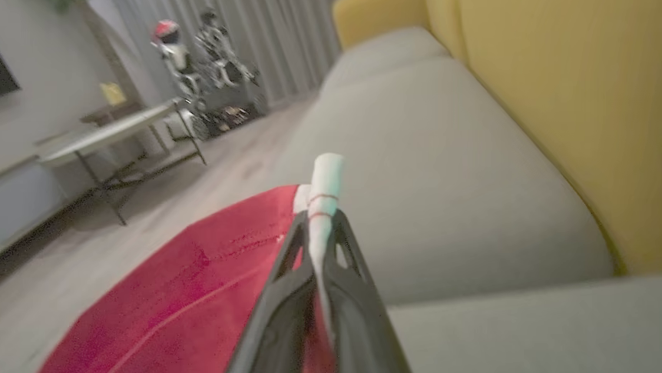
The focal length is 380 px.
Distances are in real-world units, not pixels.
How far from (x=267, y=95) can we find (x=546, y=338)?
12.212 feet

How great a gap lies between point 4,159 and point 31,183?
0.368 meters

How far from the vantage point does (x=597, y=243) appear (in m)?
0.458

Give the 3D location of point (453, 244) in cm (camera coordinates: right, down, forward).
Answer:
(14.9, 7.2, 46.8)

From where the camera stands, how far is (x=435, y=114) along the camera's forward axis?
2.662 ft

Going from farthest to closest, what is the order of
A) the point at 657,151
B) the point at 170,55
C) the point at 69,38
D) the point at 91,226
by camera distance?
the point at 170,55 > the point at 69,38 > the point at 91,226 > the point at 657,151

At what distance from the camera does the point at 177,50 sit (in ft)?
11.250

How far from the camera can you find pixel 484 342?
0.962 feet

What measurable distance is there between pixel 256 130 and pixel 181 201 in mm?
1076

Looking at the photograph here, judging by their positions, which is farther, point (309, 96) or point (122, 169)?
point (309, 96)

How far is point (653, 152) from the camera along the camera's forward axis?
0.365 metres

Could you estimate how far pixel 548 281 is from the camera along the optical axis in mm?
444

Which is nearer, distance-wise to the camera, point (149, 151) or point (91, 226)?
point (91, 226)

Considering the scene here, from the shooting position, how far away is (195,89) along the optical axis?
11.349ft

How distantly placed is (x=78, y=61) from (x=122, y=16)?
0.823m

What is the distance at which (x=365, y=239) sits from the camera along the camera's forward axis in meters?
0.515

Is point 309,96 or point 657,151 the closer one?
point 657,151

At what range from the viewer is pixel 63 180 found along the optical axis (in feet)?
7.497

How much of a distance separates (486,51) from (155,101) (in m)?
3.420

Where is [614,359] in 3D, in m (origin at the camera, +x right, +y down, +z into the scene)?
(0.186, 0.114, 0.249)

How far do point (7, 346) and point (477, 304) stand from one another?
165.3 centimetres

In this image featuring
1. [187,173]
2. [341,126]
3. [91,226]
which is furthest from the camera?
[187,173]

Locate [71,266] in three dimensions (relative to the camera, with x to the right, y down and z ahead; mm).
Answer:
(-1237, 381, 1732)
